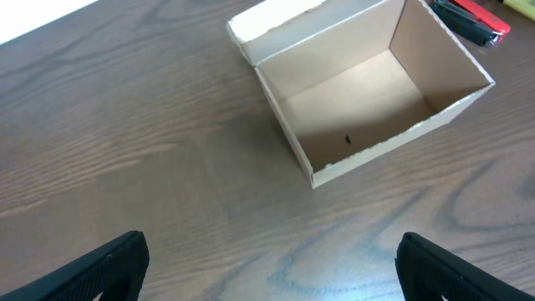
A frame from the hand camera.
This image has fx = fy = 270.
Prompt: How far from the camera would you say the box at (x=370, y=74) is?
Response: Roughly 37.7 cm

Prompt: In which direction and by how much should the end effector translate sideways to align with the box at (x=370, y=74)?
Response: 14.2 cm right

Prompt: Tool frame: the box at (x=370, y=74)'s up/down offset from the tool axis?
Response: 0.1 cm up

